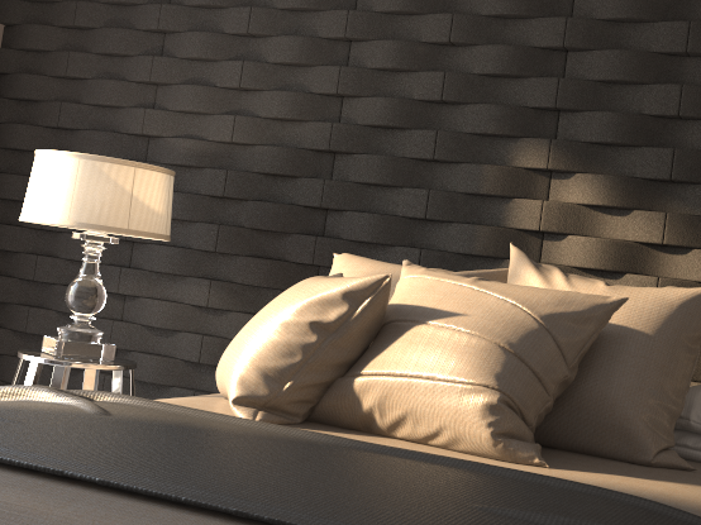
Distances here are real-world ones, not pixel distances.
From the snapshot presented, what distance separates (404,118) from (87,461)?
6.98 ft

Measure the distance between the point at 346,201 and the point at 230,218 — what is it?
48 centimetres

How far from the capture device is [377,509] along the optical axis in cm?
172

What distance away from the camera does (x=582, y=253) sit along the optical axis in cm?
342

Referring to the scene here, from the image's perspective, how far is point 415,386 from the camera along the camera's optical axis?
8.20 ft

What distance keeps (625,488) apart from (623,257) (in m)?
1.27

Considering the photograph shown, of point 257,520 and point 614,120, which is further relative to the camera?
point 614,120

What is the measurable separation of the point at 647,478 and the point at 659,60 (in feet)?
4.97

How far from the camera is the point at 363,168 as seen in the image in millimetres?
3808

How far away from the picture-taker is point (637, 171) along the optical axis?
3.38m

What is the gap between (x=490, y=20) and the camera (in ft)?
12.0

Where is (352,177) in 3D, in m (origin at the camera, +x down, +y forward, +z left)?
(-0.29, 3.85, -0.01)

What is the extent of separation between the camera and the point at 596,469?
242 centimetres

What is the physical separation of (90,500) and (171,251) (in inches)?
96.0

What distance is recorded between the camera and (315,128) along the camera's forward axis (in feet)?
12.9

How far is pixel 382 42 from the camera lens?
381cm

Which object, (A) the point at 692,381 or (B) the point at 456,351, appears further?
(A) the point at 692,381

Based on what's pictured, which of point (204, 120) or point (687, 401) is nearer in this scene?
point (687, 401)

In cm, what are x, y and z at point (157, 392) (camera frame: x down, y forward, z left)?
(47, 417, 69)

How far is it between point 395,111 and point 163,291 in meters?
1.12

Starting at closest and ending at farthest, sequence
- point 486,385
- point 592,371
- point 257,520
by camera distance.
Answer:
1. point 257,520
2. point 486,385
3. point 592,371

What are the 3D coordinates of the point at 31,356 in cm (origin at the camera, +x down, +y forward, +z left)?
(28, 355, 96)

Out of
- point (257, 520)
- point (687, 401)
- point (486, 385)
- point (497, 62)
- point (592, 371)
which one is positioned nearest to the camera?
point (257, 520)
